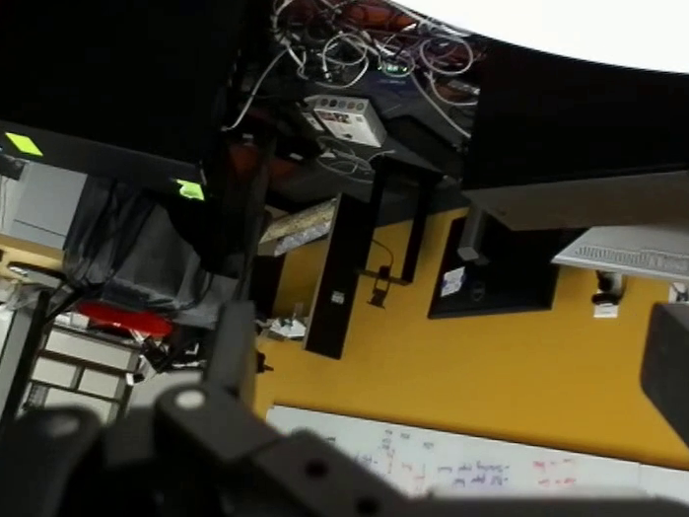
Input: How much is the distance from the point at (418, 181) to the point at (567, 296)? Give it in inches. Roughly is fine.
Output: 39
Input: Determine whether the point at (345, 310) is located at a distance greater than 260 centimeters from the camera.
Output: yes
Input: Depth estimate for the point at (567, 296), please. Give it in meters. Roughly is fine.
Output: 2.43
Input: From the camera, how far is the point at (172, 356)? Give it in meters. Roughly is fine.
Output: 2.68
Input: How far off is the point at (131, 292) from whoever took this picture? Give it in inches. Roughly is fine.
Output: 77
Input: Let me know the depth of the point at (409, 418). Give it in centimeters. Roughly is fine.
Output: 292
